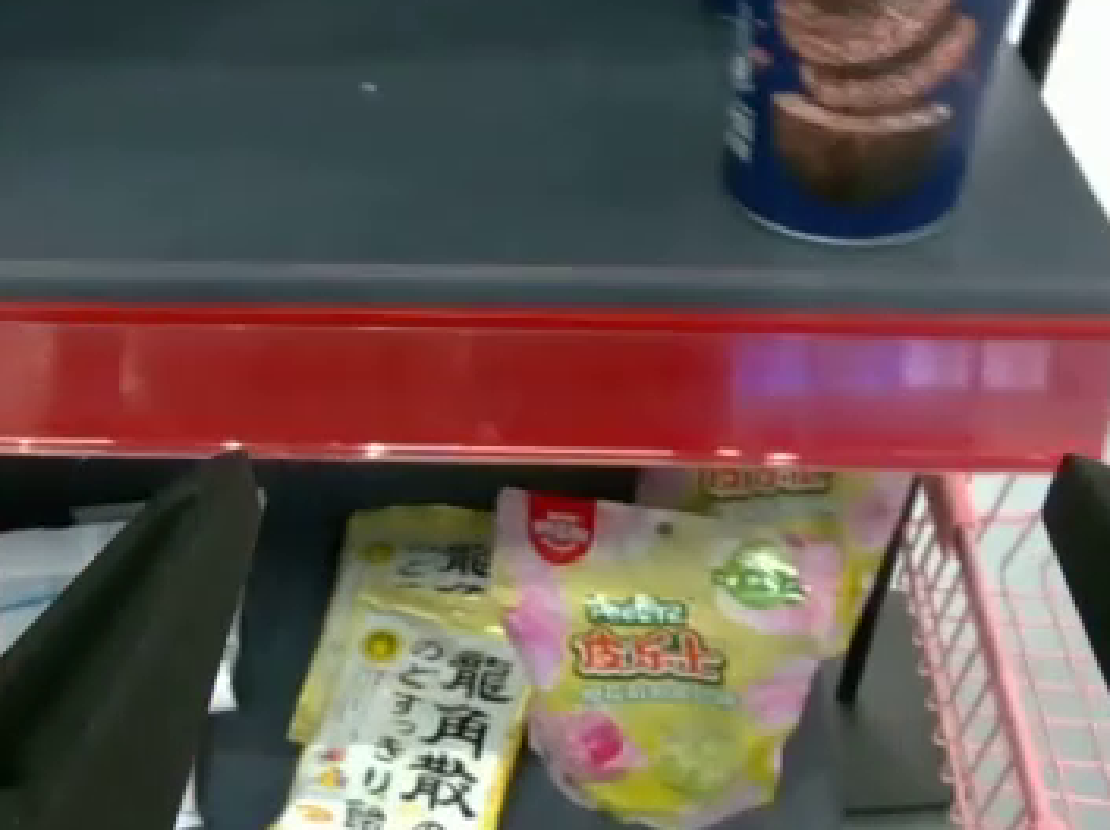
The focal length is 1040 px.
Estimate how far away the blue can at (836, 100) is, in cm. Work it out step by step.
Real span ≈ 5.7 cm
Edge pixels: (731, 100), (979, 100)
Apparent span = 979 - 731 = 248 px
Depth = focal length × real span / apparent span = 1040 × 5.7 / 248 = 23.9 cm
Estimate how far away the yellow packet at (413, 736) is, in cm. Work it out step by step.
Real span ≈ 11.4 cm
Edge pixels: (323, 715), (510, 760)
Apparent span = √((510 - 323)² + (760 - 715)²) = 192 px
Depth = focal length × real span / apparent span = 1040 × 11.4 / 192 = 61.8 cm
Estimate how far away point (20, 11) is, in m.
0.388
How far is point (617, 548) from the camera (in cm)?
50.8
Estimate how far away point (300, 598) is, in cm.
71.0
